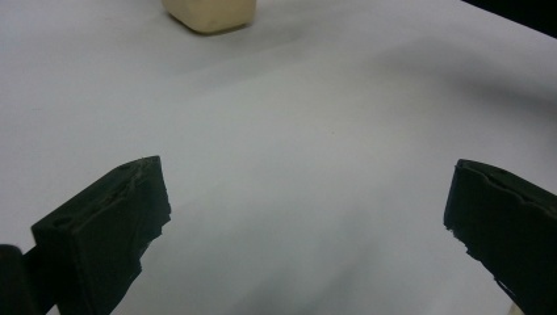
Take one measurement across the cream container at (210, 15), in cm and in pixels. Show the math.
Physical size ≈ 8.6 cm
Edges: (171, 17), (254, 17)
Size in pixels = 254 - 171 = 83 px
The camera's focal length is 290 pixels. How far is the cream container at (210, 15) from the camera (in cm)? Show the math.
Depth = focal length · physical size / size in pixels = 290 · 8.6 / 83 = 30.0 cm
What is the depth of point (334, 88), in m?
0.26
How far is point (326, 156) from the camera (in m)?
0.20
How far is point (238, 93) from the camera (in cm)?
23.7
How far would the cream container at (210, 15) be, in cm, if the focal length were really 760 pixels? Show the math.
Depth = focal length · physical size / size in pixels = 760 · 8.6 / 83 = 78.7 cm
